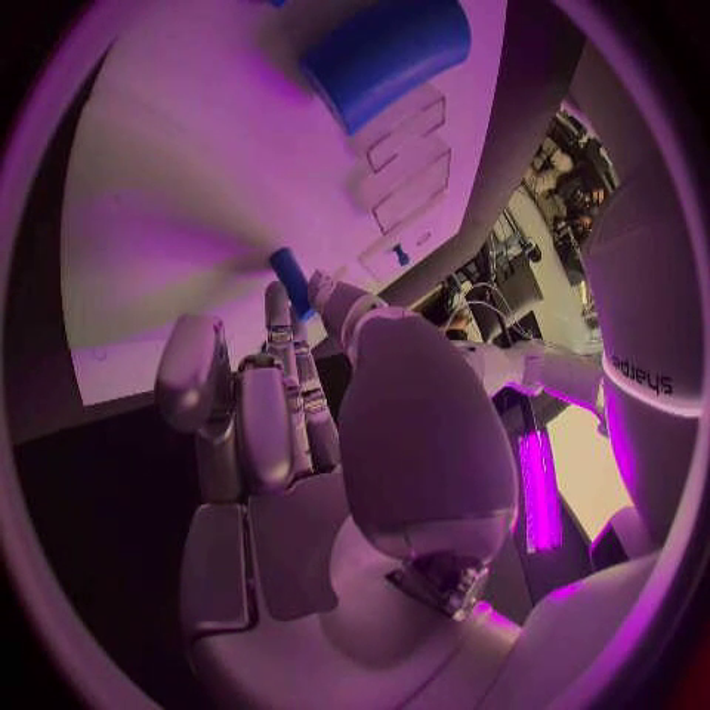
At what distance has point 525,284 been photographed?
1.20m

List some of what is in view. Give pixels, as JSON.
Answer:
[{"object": "board", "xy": [178, 194]}]
